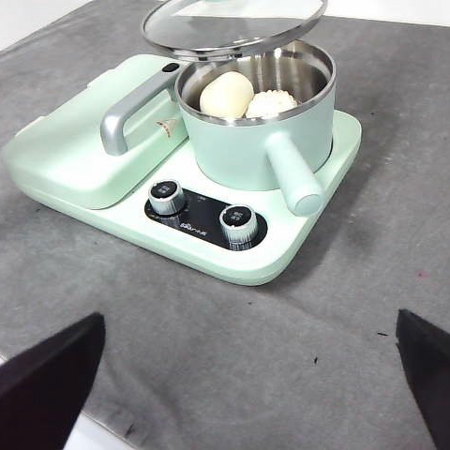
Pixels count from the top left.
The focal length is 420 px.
Operator: Tell me the sideways distance I'd have to cover to line up with the buns at (247, 97).
Robot: I'd say 3 millimetres left.
Operator: Estimate how far from the lens the buns at (247, 97) is.
Robot: Depth: 436 millimetres.
